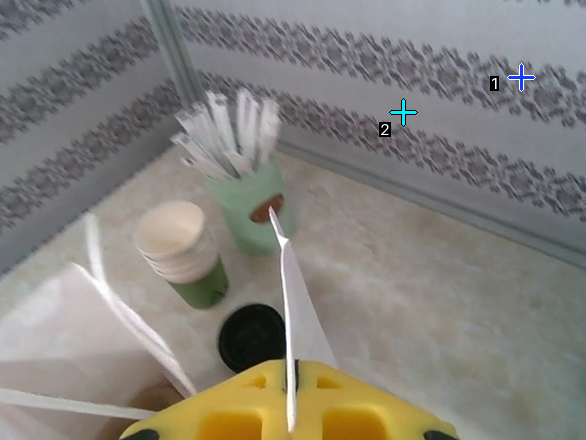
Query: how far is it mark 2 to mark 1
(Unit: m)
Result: 0.175
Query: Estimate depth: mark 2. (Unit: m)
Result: 0.629
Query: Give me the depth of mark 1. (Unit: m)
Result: 0.486
